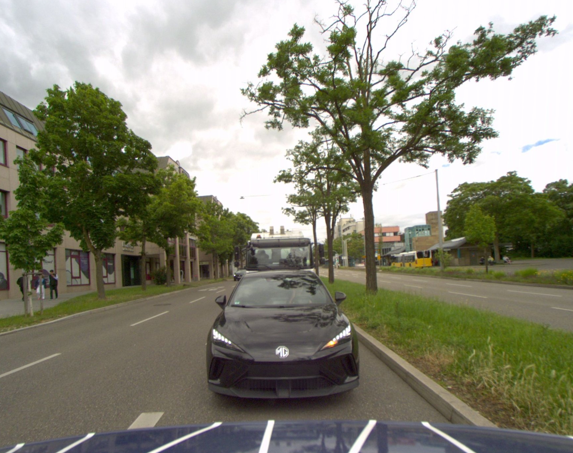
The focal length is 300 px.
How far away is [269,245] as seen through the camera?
943cm

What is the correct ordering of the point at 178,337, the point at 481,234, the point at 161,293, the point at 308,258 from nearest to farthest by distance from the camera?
the point at 178,337 → the point at 308,258 → the point at 161,293 → the point at 481,234

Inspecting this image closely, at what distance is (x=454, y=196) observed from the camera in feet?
157

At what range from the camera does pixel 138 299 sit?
15.7m

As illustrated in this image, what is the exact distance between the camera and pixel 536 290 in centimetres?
1617

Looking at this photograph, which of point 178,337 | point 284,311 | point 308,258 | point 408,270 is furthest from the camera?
point 408,270

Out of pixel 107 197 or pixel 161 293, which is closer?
pixel 107 197

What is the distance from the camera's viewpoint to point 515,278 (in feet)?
67.3

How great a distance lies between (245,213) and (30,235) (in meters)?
60.8

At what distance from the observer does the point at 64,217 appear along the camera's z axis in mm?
16433

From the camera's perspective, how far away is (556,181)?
5991 centimetres

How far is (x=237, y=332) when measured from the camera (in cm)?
337

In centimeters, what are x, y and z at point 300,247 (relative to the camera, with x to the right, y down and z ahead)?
(40, 69, 933)

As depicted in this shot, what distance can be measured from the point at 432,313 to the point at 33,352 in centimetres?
895

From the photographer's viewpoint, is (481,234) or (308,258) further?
(481,234)

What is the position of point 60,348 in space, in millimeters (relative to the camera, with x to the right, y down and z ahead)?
(-5323, 2845, 6436)

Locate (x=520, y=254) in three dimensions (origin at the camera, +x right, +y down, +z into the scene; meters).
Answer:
(48.59, 6.21, 65.40)

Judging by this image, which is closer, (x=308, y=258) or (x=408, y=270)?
(x=308, y=258)

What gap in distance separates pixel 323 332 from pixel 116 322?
9434 millimetres

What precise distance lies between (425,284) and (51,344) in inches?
877

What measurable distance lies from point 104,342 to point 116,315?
5.15 meters

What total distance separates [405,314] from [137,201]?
1618 centimetres

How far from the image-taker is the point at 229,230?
38028 millimetres
